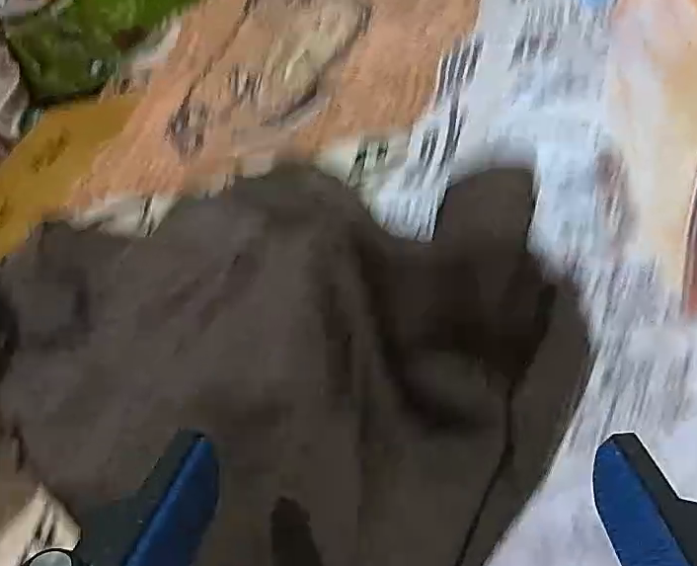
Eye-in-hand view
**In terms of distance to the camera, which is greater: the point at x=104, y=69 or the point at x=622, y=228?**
I'd go with the point at x=104, y=69.

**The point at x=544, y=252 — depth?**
Close to 207 mm.

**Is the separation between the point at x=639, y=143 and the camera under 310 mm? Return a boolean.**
true

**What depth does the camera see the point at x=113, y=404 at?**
It's roughly 188 mm from the lens.

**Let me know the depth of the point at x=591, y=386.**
About 172 mm from the camera.

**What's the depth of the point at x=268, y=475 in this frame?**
It's 162 mm away.

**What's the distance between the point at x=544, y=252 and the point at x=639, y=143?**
approx 59 mm

